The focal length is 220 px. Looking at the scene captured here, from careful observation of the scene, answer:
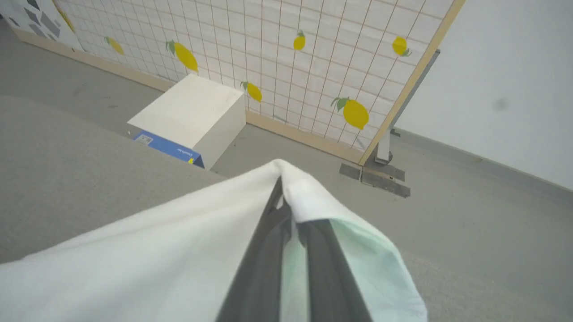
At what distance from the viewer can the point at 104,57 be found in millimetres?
920

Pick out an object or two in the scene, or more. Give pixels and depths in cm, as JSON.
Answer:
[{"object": "grey floor", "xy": [470, 201], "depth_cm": 74.2}, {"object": "lemon-print wall panel", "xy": [291, 67], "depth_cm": 62.8}]

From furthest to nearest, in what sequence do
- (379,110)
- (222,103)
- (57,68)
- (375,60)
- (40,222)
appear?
(57,68) → (222,103) → (379,110) → (375,60) → (40,222)

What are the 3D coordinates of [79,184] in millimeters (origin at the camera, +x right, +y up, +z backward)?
(-253, -31, -262)

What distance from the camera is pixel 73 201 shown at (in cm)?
24.8

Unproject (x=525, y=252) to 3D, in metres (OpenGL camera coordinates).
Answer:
(0.749, -0.290, -0.645)

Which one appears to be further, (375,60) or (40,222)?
(375,60)

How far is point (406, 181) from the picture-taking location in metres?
0.769

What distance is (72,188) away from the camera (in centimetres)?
25.8

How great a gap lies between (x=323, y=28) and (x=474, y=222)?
29.70 inches

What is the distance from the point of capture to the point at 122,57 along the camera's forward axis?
871 millimetres

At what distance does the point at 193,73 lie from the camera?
79.1 centimetres

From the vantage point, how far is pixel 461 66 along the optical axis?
632 millimetres

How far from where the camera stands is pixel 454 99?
27.71 inches

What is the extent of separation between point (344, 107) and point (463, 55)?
36.5cm

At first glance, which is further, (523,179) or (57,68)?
(57,68)

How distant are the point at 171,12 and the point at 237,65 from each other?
0.243 meters

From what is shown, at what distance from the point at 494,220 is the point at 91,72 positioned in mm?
1711
